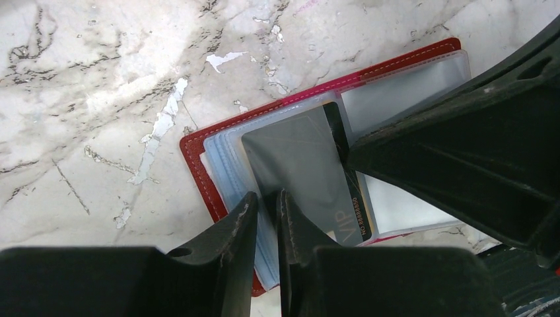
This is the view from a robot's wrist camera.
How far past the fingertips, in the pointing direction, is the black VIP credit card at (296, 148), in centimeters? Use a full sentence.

Along the tool axis, the black VIP credit card at (296, 148) sits beyond the tool tip by 2.0 cm.

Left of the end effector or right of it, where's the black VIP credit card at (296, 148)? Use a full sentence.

Measured against the claw, the black VIP credit card at (296, 148) lies right.

